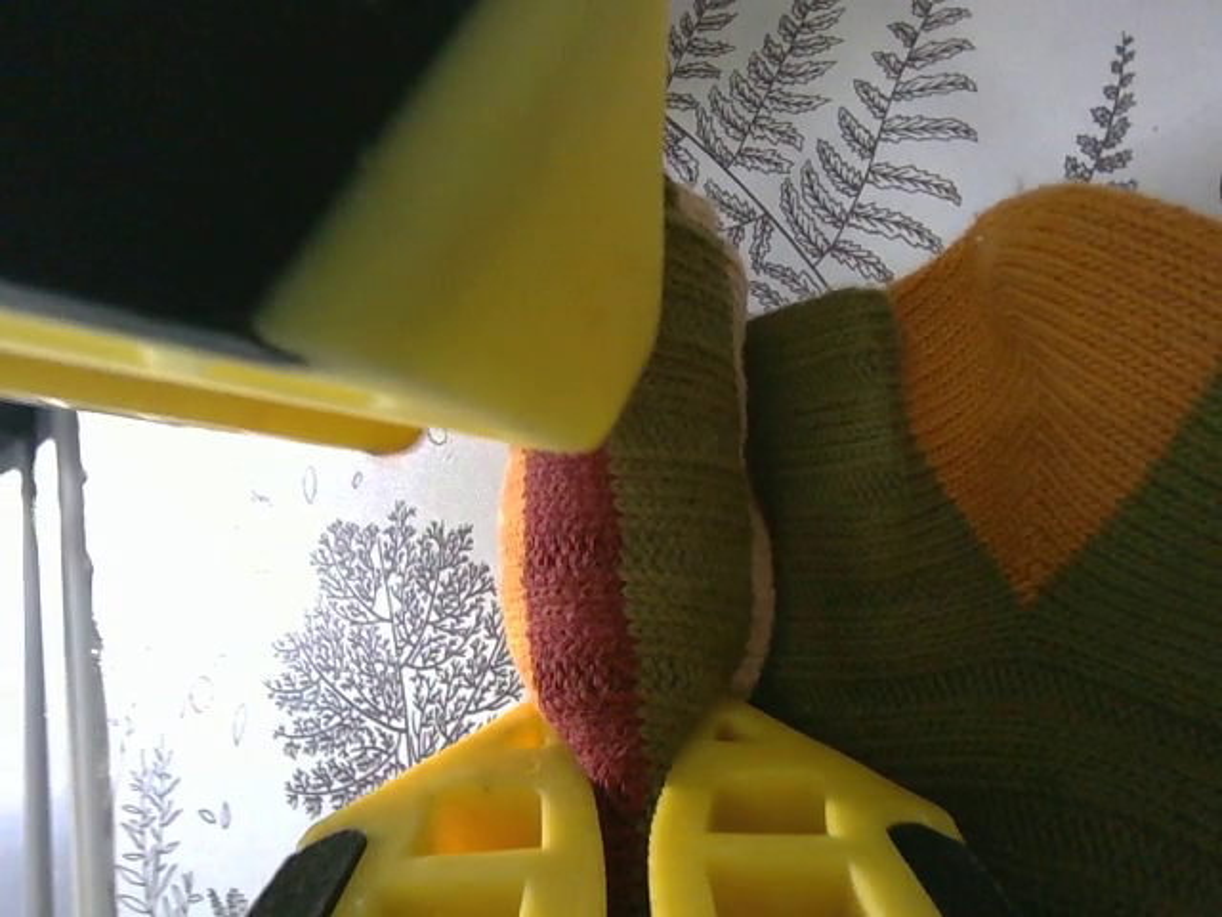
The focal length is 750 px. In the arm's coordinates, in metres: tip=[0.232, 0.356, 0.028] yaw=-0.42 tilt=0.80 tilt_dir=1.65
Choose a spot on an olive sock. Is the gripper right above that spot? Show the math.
Olive sock: at (860, 497)
Spot straight below the gripper: (682, 726)
Gap right in the image ~ 0.029 m
Gap up in the image ~ 0.030 m
Image right, in the arm's axes = (cos(yaw), sin(yaw)) = (cos(-0.42), sin(-0.42)) = (0.913, -0.408)
Image up, in the arm's axes = (-sin(yaw), cos(yaw)) = (0.408, 0.913)
Move = gap right * image right + gap up * image up = 0.029 * (0.913, -0.408) + 0.030 * (0.408, 0.913) = (0.039, 0.016) m
Target = tip + move = (0.232, 0.356) + (0.039, 0.016) = (0.271, 0.372) m
Length of the move = sqrt(0.039**2 + 0.016**2) = 0.042 m
Lined up (within 0.02 m)? 0.042 >= 0.02, so no
